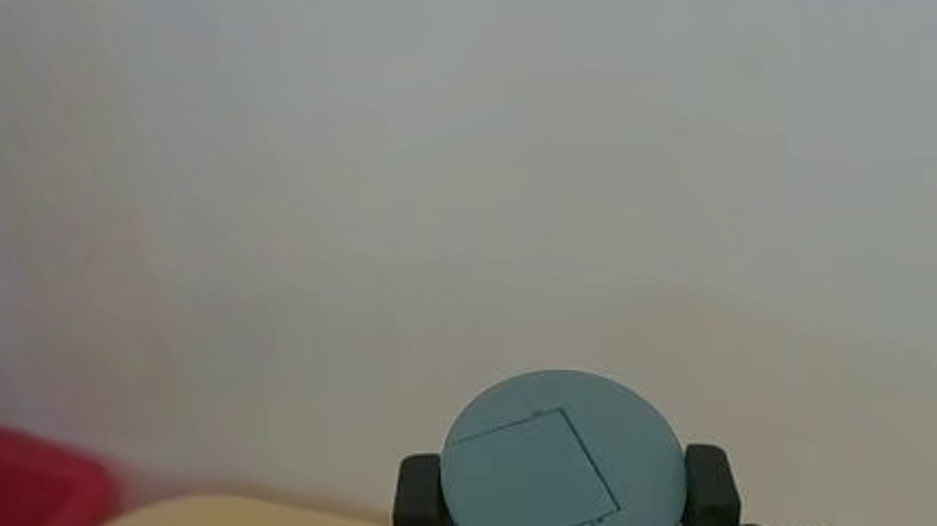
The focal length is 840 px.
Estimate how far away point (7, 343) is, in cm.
33.5
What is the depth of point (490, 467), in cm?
17.1
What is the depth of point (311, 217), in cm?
28.2
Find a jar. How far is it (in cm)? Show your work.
Pixel: (559, 501)
Opposite edges: (446, 499), (685, 499)
Size in the image = 685 - 446 = 239 px
Actual size ≈ 4.7 cm
Distance = focal length × actual size / size in the image = 840 × 4.7 / 239 = 16.5 cm
